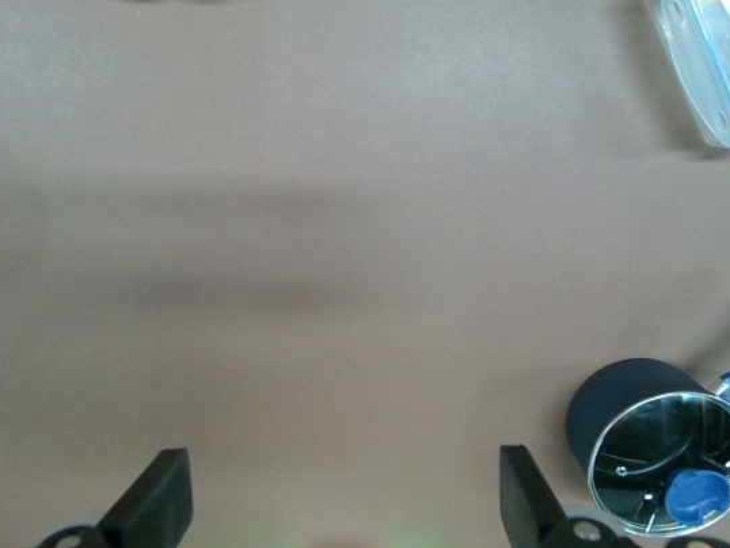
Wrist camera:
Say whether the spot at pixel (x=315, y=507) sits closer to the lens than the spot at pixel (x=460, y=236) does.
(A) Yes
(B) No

B

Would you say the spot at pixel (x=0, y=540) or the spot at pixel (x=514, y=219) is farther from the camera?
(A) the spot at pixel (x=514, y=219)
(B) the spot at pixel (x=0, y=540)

B

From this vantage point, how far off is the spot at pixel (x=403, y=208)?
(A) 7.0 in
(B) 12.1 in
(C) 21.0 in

C

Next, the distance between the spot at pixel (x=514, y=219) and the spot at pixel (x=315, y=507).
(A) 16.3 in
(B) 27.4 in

A

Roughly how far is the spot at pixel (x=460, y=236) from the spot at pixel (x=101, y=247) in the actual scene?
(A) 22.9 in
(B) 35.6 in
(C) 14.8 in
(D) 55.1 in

C

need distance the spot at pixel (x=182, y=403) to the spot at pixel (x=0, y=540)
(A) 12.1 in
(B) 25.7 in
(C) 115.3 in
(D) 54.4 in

A

